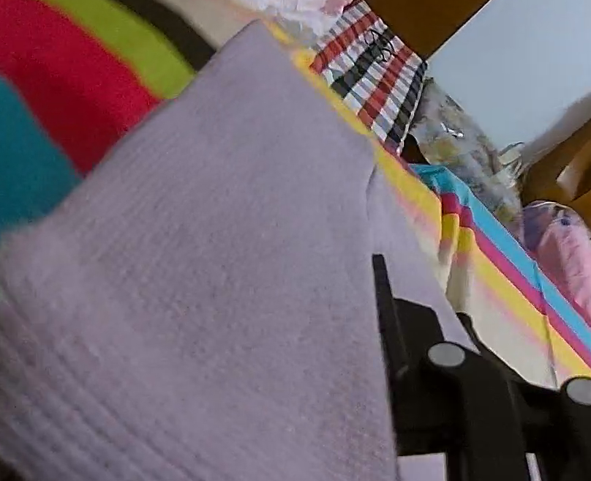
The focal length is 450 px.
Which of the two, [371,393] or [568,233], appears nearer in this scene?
[371,393]

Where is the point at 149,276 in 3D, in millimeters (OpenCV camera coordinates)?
(-27, 7, 80)

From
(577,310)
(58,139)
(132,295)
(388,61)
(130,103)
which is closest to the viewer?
(132,295)

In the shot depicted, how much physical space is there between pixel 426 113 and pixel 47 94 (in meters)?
1.25

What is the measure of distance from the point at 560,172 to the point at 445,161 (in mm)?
568

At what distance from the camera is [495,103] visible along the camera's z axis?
1.53 meters

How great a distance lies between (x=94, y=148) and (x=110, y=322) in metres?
0.16

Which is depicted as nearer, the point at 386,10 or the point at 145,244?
the point at 145,244

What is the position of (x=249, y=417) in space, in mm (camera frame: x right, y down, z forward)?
(-8, 29, 69)

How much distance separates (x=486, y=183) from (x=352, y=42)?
0.60m

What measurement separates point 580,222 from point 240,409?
1.72 meters

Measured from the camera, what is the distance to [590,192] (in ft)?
4.72

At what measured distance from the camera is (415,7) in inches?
53.58

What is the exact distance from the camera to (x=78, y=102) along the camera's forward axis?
204mm

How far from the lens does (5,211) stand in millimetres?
161

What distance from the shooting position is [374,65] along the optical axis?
114.6 centimetres

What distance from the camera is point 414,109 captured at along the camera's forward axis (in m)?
1.17

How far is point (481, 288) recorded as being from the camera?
44.1 centimetres

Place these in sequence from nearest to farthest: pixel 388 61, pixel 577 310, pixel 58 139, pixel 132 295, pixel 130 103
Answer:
1. pixel 132 295
2. pixel 58 139
3. pixel 130 103
4. pixel 577 310
5. pixel 388 61

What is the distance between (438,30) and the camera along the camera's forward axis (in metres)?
1.39

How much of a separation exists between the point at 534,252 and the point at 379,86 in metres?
0.74

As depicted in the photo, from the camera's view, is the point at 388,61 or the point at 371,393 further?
the point at 388,61

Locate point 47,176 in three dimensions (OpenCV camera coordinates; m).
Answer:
(-0.111, -0.024, 0.179)
